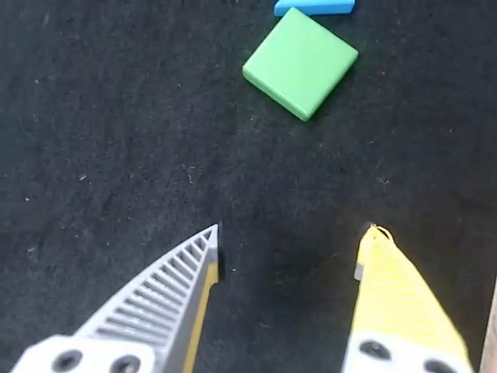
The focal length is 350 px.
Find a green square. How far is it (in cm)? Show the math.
Position in the image: (300, 63)
Edge pixels: (272, 98), (324, 29)
Size in pixels = √((324 − 272)² + (98 − 29)²) = 86 px
Real size ≈ 3.7 cm
Depth = focal length × real size / size in pixels = 350 × 3.7 / 86 = 15.1 cm
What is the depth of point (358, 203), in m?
0.147
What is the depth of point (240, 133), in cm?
15.6
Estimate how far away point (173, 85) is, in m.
0.162
